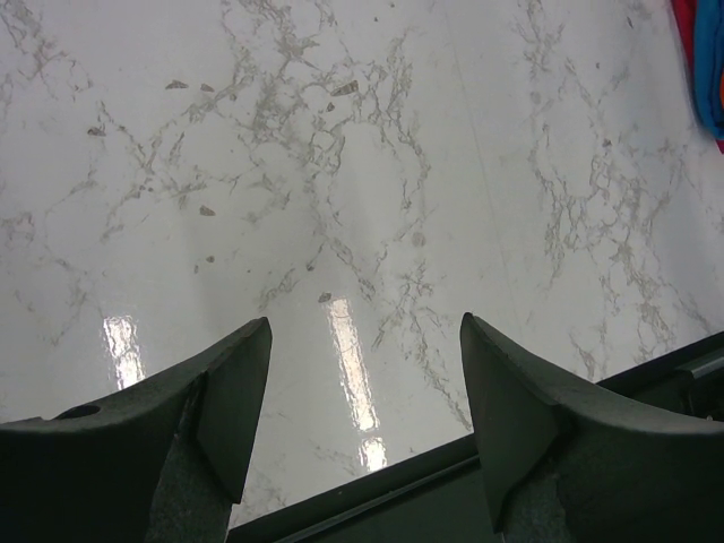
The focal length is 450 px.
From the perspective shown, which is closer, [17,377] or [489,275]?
[17,377]

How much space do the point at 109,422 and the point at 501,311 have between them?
36.1 cm

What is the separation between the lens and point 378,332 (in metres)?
0.35

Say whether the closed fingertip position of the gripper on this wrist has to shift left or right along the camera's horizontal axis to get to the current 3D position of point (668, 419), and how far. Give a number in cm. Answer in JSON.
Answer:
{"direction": "right", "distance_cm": 4.8}

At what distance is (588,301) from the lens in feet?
1.40

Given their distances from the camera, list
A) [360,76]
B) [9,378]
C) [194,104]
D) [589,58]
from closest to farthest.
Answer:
1. [9,378]
2. [194,104]
3. [360,76]
4. [589,58]

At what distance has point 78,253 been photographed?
0.918ft

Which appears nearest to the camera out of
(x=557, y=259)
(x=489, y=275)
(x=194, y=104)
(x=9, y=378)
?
(x=9, y=378)

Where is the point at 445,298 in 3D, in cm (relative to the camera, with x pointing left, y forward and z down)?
(-6.4, 37.1, 2.1)

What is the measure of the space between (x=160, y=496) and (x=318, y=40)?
0.36 metres

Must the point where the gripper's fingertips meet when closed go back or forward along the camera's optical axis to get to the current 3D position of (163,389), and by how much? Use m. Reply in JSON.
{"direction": "back", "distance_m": 0.063}

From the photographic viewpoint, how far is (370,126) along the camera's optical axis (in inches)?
14.16

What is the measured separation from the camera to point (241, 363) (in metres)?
0.12

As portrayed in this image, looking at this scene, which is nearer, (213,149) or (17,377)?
(17,377)

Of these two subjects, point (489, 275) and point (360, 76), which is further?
point (489, 275)

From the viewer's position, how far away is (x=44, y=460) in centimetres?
4.7

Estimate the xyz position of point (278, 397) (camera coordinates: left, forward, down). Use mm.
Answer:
(64, 317, 89)

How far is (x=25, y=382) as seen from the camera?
0.868ft

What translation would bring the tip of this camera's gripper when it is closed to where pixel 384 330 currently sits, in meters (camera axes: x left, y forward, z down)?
(-0.014, 0.200, 0.027)

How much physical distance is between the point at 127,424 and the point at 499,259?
0.36 metres

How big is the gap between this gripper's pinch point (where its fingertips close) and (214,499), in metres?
0.07

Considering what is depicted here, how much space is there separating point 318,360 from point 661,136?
448mm

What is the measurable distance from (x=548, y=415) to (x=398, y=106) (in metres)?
0.34

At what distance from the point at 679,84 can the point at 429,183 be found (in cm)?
36.0

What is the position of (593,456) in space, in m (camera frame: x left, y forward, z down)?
(-0.032, 0.062, 0.026)

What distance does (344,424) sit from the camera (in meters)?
0.33

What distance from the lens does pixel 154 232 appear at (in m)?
0.30
